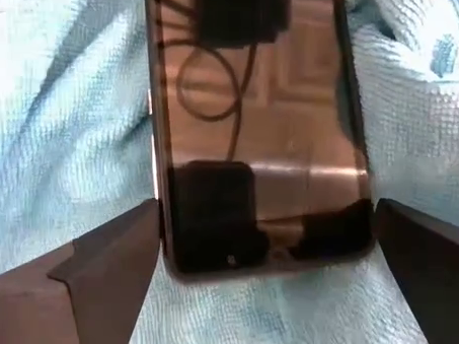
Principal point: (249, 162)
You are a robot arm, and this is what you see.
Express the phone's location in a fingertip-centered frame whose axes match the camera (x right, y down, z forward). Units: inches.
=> (-0.2, -0.5, 0.0)
